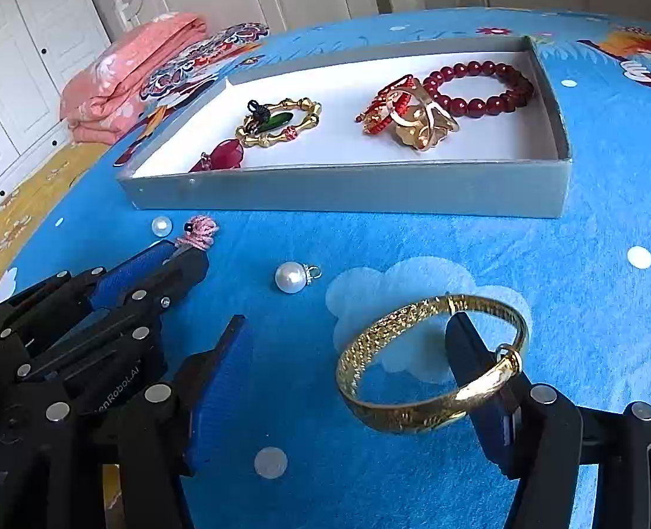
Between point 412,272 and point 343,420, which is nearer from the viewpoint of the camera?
point 343,420

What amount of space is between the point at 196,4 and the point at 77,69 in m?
1.162

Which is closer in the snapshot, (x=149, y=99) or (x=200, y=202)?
(x=200, y=202)

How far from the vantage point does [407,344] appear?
0.129 meters

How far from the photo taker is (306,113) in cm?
27.1

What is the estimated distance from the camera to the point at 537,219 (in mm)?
143

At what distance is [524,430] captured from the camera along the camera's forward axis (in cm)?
6.8

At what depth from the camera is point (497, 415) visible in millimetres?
73

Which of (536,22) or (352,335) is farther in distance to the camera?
(536,22)

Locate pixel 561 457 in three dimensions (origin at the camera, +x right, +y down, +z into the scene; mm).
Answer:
(45, 39, 53)

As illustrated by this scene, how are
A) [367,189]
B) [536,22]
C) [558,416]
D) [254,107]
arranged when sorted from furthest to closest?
[536,22] > [254,107] > [367,189] > [558,416]

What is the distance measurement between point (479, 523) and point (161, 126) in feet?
1.536

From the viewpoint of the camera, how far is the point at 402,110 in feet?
0.645

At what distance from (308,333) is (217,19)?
130.9 centimetres

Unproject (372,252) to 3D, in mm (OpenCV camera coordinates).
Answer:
(21, -5, 163)

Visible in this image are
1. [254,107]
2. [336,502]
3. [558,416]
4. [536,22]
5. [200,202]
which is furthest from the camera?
[536,22]

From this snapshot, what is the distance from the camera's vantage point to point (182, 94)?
0.447 m

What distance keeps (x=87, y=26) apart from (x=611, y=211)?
2.488 m

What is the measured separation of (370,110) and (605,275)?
180mm

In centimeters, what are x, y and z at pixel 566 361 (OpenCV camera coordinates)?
(8.2, 3.5, 10.2)

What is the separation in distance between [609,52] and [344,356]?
363mm

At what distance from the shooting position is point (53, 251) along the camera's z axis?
11.22 inches

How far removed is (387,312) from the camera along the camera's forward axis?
0.459ft
